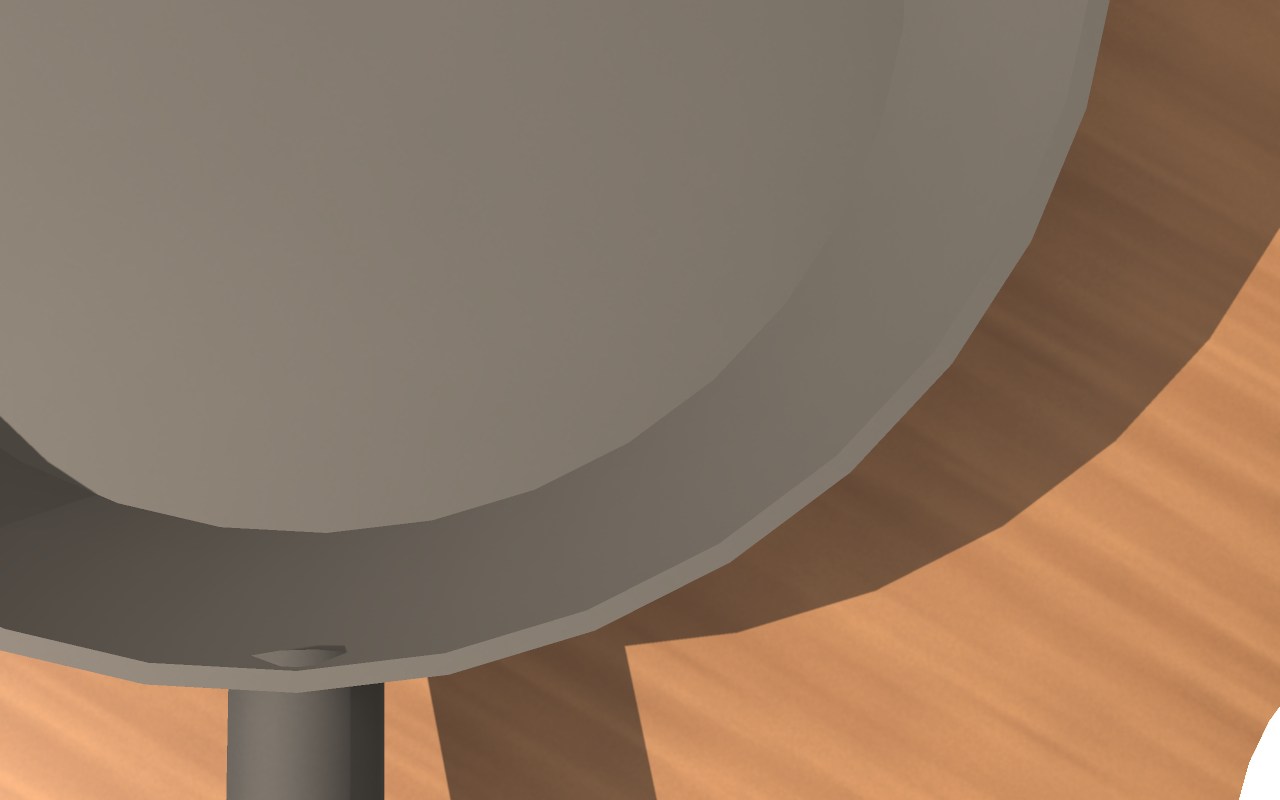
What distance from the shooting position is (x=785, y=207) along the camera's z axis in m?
0.450

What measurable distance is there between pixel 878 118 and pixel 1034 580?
0.248 feet

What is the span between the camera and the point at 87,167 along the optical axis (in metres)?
0.451

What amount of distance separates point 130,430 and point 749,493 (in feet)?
0.331

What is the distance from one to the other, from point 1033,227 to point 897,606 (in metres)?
0.069

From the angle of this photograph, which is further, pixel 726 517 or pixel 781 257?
pixel 781 257

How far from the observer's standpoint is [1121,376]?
44.9cm

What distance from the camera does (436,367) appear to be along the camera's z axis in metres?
0.445

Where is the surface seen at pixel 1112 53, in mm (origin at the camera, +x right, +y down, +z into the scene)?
(75, -55, 458)

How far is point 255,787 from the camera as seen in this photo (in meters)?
0.394

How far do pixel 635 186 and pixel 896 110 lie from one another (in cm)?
4.2

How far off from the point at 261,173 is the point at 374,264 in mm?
23

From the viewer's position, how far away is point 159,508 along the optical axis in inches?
17.40

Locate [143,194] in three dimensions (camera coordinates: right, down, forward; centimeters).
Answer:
(-7.7, -3.2, 45.0)

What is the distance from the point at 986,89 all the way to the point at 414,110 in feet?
0.294

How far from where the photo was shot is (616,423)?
0.444m

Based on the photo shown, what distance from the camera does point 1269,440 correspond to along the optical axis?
0.448 m

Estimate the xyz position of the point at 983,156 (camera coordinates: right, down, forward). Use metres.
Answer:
(0.050, -0.036, 0.422)

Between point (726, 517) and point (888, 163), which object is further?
point (888, 163)

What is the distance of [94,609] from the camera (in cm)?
40.8
